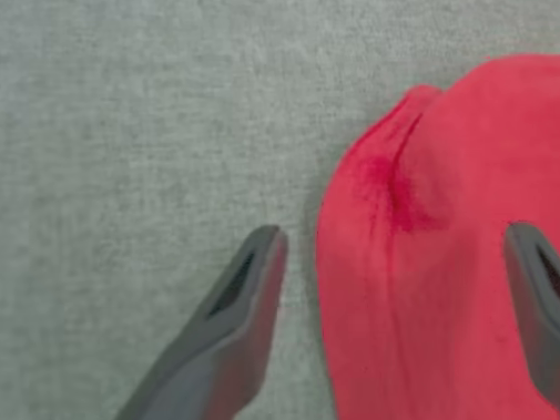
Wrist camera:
How far do you reckon the spot at pixel (108, 204) is from the spot at pixel (16, 263) in mm? -> 21
What is the distance between the camera and the spot at pixel (108, 204) in mm? -> 133
Give me the range from the camera to the spot at pixel (16, 263). [mm] -> 127
Which object lies further away from the lens, the spot at pixel (297, 40) or the spot at pixel (375, 383)? -> spot at pixel (297, 40)
i need the depth for the spot at pixel (110, 185)
[mm] -> 134
What's the depth to the spot at pixel (32, 182) in mm? -> 132
